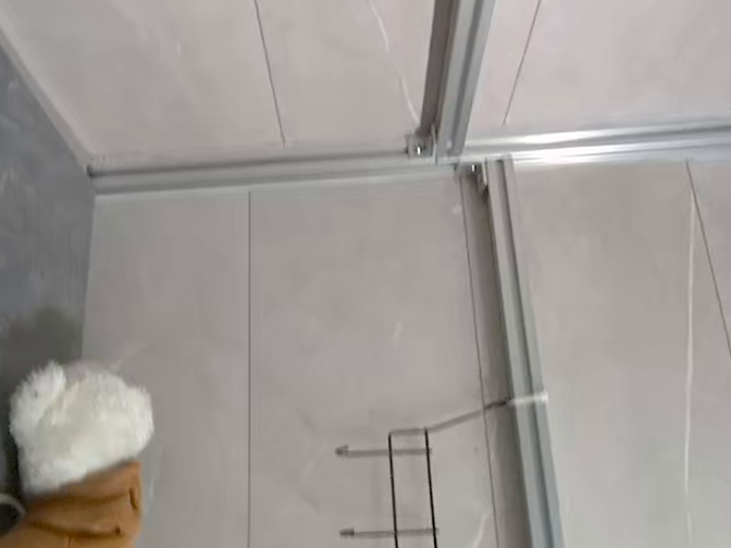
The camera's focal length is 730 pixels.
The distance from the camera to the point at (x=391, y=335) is eight hundred twenty-six millimetres.
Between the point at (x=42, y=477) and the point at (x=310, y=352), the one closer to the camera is the point at (x=42, y=477).
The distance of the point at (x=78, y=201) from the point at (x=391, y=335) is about three hundred seventy-two millimetres.
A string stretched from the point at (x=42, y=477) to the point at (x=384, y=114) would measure five hundred four millimetres.
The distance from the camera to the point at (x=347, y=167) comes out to eight hundred seventy-eight millimetres.
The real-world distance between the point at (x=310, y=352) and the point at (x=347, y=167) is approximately two hundred twelve millimetres.
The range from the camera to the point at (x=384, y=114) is eight hundred thirty-one millimetres.
